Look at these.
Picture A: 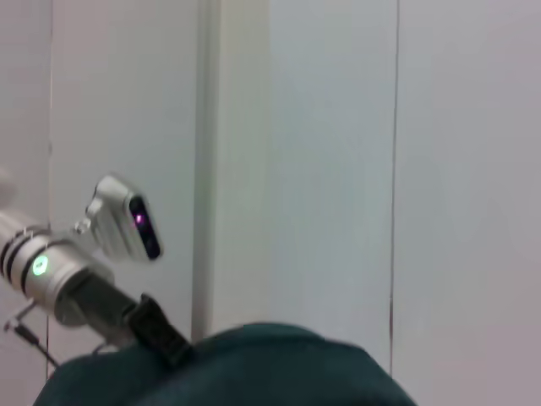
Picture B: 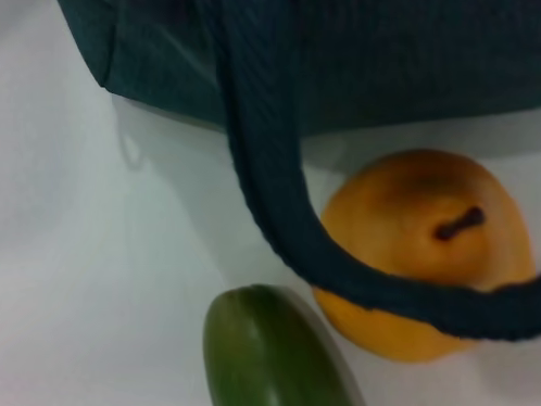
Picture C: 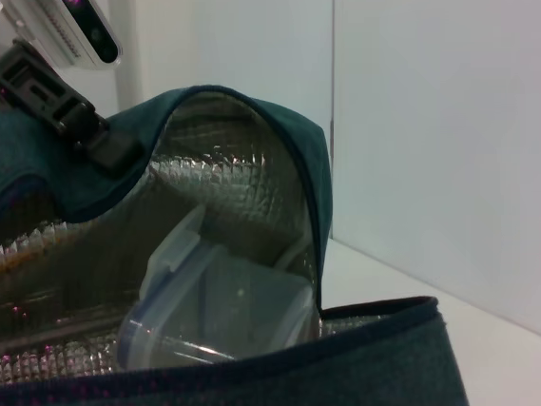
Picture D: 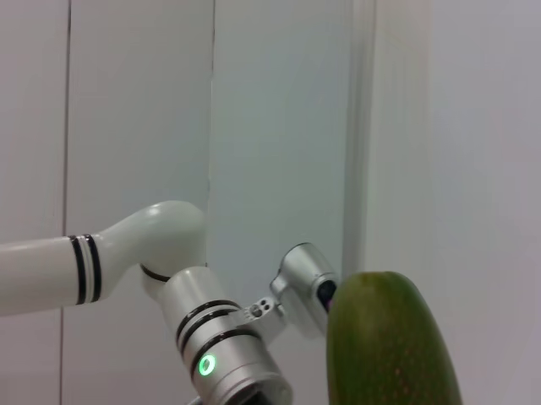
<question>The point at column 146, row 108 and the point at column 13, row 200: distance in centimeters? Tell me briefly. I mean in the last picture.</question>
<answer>Straight line: 41.9 centimetres.</answer>
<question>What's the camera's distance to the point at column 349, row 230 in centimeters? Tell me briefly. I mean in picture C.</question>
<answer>Close to 64.9 centimetres.</answer>
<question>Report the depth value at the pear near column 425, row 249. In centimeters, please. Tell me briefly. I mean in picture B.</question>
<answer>About 19.2 centimetres.</answer>
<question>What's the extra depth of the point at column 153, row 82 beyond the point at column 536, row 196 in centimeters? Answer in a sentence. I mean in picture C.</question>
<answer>My estimate is 61.0 centimetres.</answer>
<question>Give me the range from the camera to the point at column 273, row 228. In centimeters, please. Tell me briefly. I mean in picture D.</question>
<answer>Close to 130.8 centimetres.</answer>
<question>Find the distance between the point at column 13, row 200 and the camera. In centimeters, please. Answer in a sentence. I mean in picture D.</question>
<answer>The point at column 13, row 200 sits about 133.9 centimetres away.</answer>
